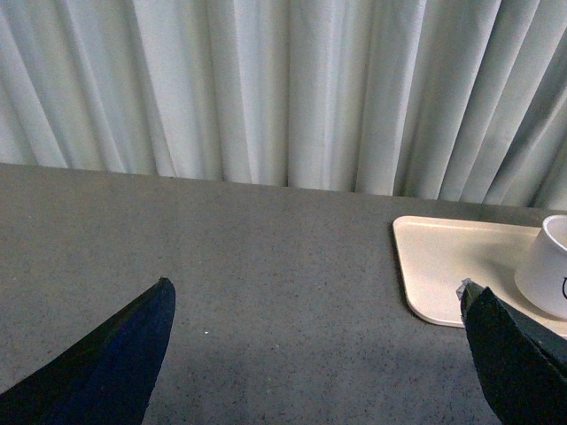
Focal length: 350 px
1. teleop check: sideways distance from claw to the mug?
Right by 10.8 inches
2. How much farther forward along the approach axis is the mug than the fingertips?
About 8.7 inches
